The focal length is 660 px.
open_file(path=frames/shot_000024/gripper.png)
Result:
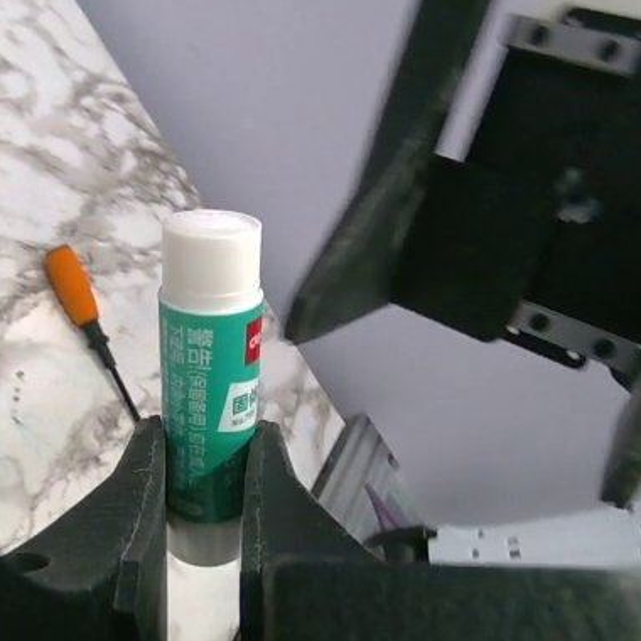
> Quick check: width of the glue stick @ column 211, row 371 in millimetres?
about 18 mm
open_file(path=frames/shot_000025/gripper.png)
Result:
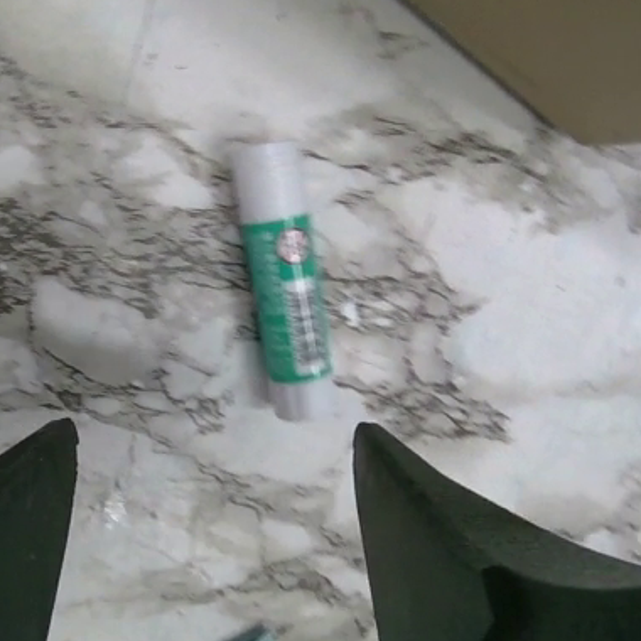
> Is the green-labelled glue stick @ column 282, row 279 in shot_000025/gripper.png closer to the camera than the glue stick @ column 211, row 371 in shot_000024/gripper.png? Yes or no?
no
